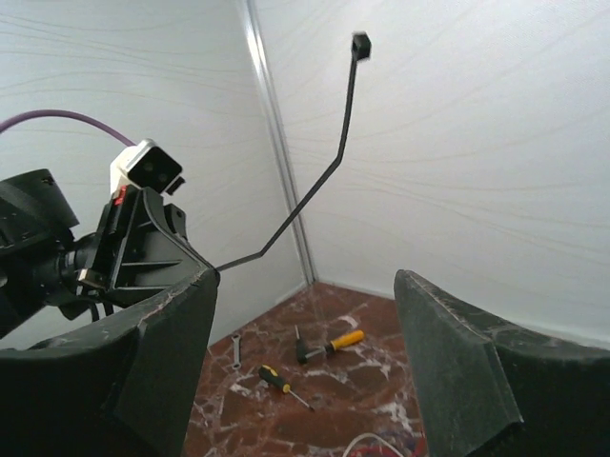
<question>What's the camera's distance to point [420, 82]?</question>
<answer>About 27.1 inches</answer>
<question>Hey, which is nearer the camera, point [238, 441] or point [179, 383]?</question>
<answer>Point [179, 383]</answer>
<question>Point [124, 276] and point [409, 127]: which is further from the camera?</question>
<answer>Point [409, 127]</answer>
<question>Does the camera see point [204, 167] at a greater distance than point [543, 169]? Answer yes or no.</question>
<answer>Yes</answer>
